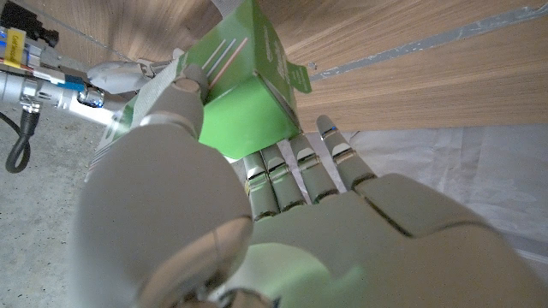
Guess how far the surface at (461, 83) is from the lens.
286 mm
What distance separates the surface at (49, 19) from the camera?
405 mm
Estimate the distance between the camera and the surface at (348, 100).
408 mm
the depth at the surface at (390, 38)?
246 mm
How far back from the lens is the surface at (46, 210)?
546 mm
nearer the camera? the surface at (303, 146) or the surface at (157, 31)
the surface at (303, 146)
